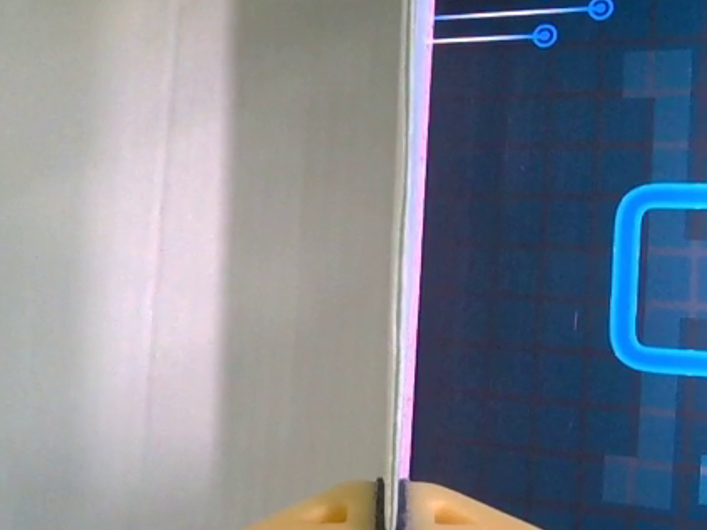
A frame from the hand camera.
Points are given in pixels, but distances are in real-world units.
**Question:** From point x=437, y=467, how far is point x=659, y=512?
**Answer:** 160 mm

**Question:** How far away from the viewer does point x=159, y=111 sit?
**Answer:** 192 mm

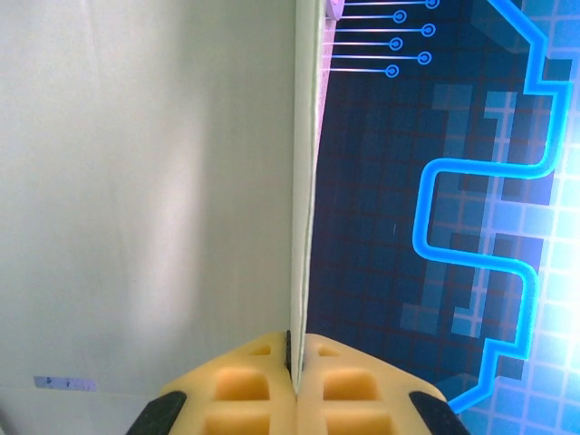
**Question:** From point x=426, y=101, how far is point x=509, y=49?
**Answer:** 113 mm

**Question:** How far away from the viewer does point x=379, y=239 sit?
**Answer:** 477 mm

